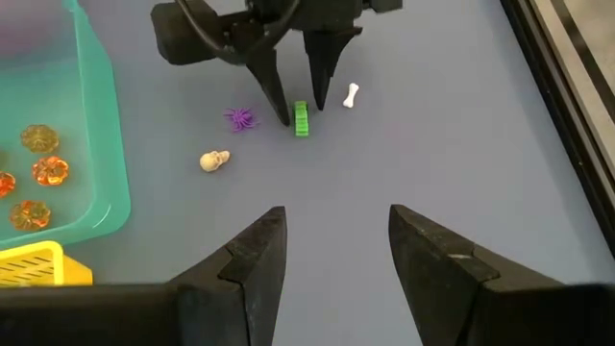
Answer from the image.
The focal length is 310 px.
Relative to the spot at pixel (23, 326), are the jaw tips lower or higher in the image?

The jaw tips are higher in the image.

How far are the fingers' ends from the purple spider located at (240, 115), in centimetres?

19.8cm in a straight line.

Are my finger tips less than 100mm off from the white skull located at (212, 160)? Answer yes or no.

no

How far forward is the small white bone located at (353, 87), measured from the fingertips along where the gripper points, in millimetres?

Roughly 207mm ahead of the tips.

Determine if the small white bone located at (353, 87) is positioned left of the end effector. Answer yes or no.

no

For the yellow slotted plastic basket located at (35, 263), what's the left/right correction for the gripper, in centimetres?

Estimate: 18.4cm to the left.

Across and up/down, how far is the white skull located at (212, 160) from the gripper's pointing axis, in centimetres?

Move the gripper 8.7cm to the left and 2.4cm down.

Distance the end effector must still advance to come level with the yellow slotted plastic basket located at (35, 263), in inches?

Roughly 2.7in.

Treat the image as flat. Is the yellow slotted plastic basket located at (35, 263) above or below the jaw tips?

In the image, the yellow slotted plastic basket located at (35, 263) is below the jaw tips.

